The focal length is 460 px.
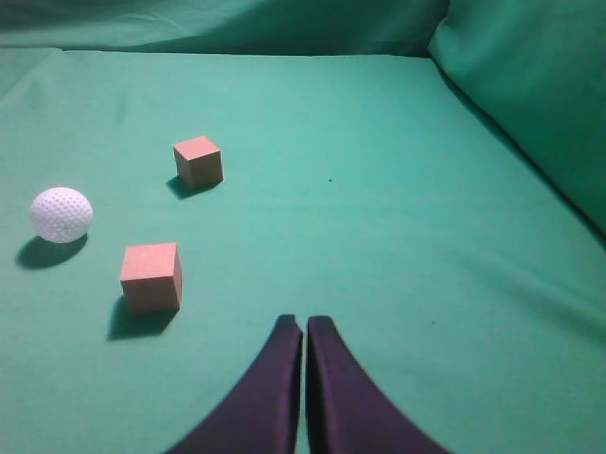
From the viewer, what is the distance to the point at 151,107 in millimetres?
526

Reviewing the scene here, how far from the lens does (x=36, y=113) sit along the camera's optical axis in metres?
0.512

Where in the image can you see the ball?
[62,214]

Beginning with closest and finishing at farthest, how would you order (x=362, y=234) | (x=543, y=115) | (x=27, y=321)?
1. (x=27, y=321)
2. (x=362, y=234)
3. (x=543, y=115)

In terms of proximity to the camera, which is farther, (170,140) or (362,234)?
(170,140)

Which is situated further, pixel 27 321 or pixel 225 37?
pixel 225 37

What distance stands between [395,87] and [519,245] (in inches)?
11.68

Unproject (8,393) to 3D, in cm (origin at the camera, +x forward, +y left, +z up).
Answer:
(24.9, 15.8, -9.8)

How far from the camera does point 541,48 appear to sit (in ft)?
1.324

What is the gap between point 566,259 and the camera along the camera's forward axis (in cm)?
32.8

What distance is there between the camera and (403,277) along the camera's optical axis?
0.316 m

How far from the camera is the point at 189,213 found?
1.218ft

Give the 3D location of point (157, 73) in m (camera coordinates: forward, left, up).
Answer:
(0.609, 0.192, 0.178)

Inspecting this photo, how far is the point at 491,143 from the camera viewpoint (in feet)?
1.514

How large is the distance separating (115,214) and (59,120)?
197 millimetres

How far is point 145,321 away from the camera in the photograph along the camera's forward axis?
0.287 metres

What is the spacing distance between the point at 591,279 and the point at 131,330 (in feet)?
0.980

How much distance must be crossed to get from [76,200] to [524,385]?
30.5cm
